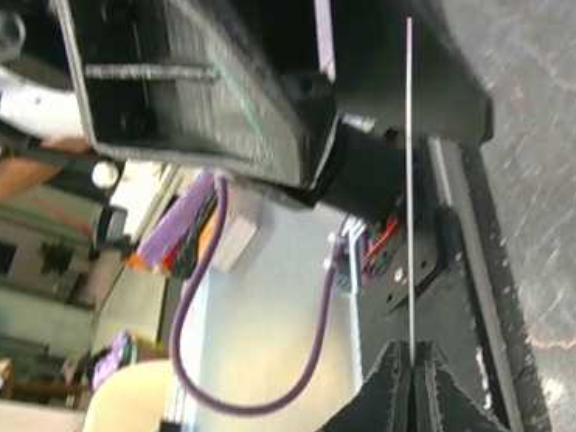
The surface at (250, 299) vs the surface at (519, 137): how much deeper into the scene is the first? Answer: Roughly 13.8 inches.
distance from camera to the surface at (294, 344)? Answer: Roughly 23.7 inches.
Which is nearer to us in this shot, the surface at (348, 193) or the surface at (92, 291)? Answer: The surface at (348, 193).
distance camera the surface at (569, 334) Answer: Roughly 12.0 inches.
